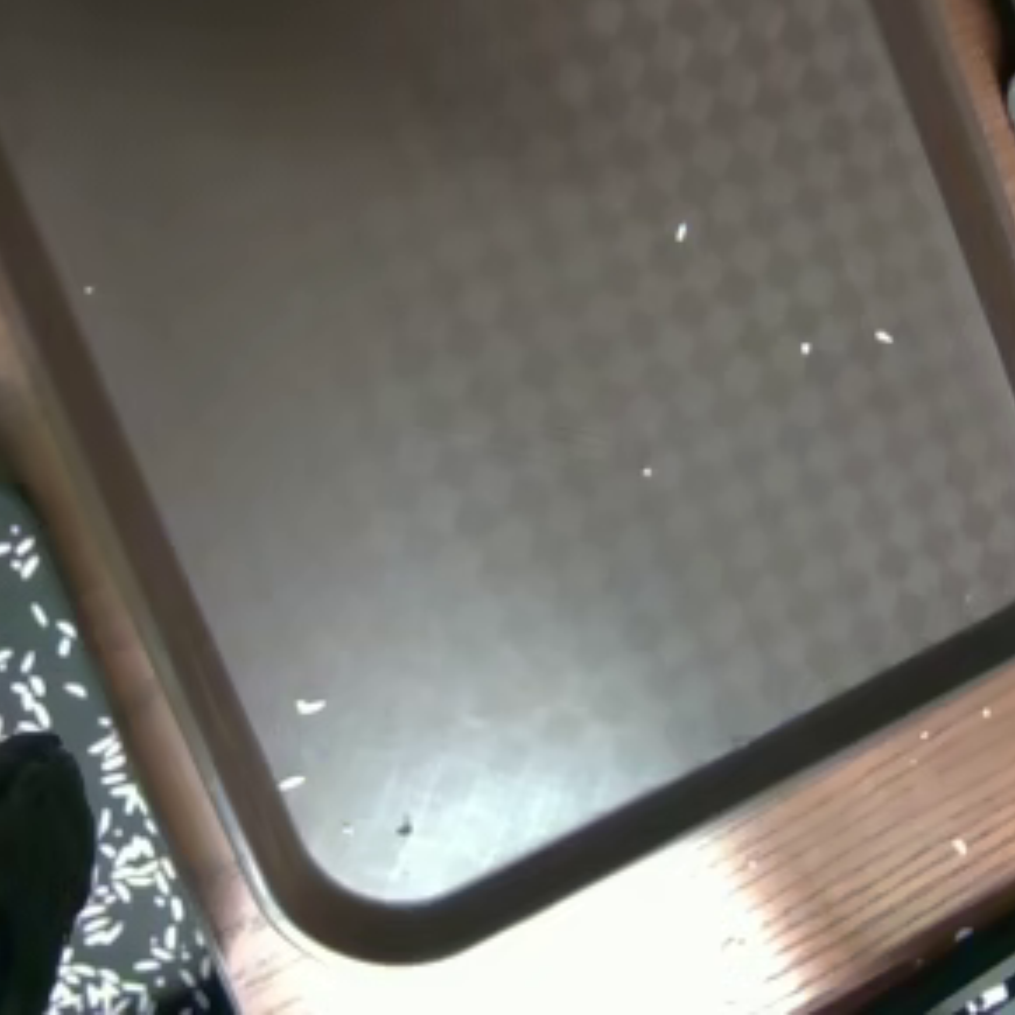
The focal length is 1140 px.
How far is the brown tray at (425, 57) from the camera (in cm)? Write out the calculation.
Real size ≈ 30.0 cm
Edges: (57, 382), (924, 7)
Size in the image = √((924 - 57)² + (382 - 7)²) = 945 px
Depth = focal length · real size / size in the image = 1140 · 30.0 / 945 = 36.2 cm
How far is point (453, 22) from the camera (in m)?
0.350
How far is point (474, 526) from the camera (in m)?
0.346
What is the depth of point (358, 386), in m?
0.338
